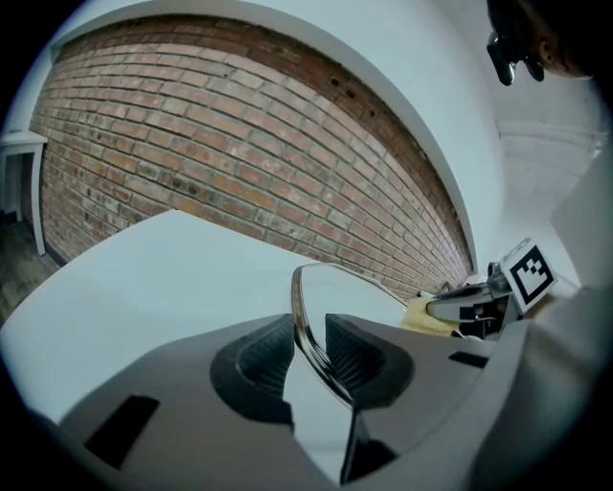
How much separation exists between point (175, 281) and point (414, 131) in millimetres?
876

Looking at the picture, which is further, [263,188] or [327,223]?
[327,223]

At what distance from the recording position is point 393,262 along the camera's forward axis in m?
0.778

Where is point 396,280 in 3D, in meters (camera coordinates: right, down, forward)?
(0.580, 0.243, 0.860)

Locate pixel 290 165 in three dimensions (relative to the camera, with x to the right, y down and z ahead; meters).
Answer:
(-0.059, -0.262, 0.446)

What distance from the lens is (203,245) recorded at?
240 mm

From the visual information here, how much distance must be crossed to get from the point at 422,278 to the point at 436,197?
0.662m

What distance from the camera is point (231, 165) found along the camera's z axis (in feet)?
1.285

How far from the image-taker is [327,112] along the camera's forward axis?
1.326ft

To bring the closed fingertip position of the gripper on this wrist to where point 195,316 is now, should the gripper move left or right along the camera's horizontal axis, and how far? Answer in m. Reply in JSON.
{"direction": "left", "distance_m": 0.127}

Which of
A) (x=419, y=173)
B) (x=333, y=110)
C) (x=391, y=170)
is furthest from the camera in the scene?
(x=419, y=173)

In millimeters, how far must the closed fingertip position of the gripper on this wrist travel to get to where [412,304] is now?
194

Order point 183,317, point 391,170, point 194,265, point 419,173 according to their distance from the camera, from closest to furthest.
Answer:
point 183,317
point 194,265
point 391,170
point 419,173

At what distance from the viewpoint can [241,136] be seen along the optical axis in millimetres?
367

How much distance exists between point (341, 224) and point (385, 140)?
1.380ft

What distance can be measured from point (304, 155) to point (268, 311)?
47.1 centimetres

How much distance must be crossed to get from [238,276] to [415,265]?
3.576ft

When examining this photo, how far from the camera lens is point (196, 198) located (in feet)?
1.290

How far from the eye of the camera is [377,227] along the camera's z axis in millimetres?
649

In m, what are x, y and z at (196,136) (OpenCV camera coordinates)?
(-0.348, -0.335, 0.322)

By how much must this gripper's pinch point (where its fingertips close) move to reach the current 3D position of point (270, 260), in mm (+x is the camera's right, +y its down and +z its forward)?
(-97, -15, 221)

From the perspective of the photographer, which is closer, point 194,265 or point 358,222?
point 194,265

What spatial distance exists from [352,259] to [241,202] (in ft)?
1.742

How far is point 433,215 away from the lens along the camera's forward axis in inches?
29.87

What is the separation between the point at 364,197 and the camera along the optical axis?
0.568 m

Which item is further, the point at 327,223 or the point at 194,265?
the point at 327,223

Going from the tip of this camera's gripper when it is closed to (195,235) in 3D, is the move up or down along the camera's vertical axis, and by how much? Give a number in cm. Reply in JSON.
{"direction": "up", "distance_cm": 7.1}
